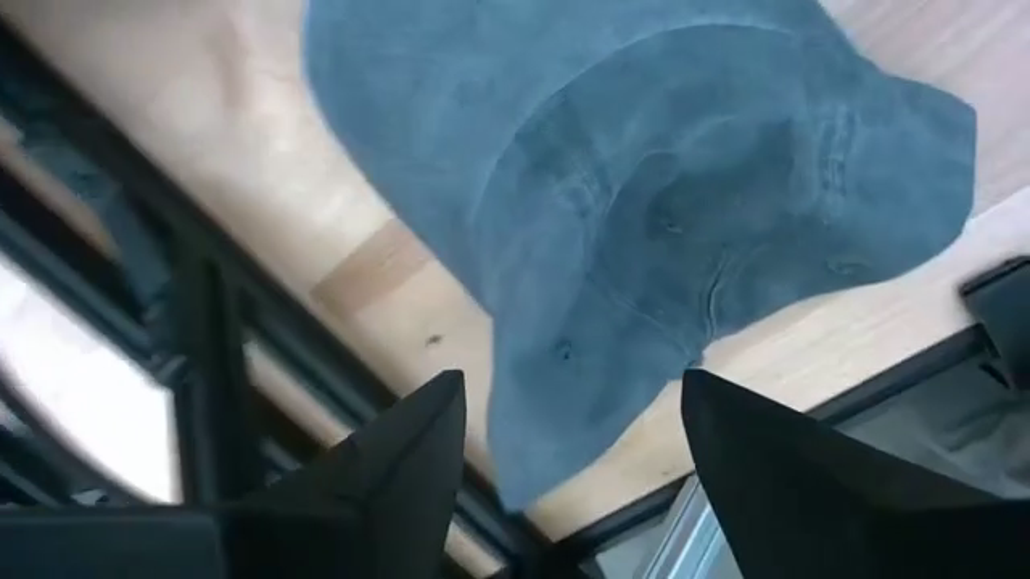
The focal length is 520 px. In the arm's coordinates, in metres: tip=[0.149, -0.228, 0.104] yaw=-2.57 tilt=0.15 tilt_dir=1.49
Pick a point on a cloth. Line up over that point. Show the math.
Cloth: at (652, 161)
Going straight down, the gripper lands at: (570, 293)
Offset right in the image: about 0.022 m
Offset up in the image: about 0.034 m
Image right, in the arm's axes = (cos(yaw), sin(yaw)) = (cos(-2.57), sin(-2.57)) = (-0.841, -0.541)
Image up, in the arm's axes = (-sin(yaw), cos(yaw)) = (0.541, -0.841)
Move = offset right * image right + offset up * image up = 0.022 * (-0.841, -0.541) + 0.034 * (0.541, -0.841) = (0.000, -0.040) m
Target = tip + move = (0.149, -0.228) + (0.000, -0.040) = (0.149, -0.268) m
Distance to move = sqrt(0.000^2 + (-0.040)^2) = 0.040 m
Lined up already (within 0.02 m)? 0.040 >= 0.02, so no
